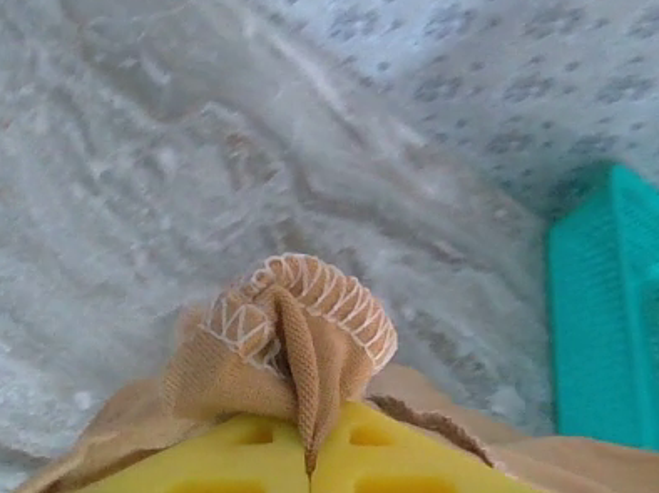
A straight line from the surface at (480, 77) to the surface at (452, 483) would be 0.604 m long.
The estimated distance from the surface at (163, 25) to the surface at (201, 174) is 0.121 m.
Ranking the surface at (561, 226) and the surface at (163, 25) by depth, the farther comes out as the surface at (561, 226).
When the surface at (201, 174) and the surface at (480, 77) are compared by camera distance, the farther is the surface at (480, 77).
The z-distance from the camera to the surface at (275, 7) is 0.575 m.
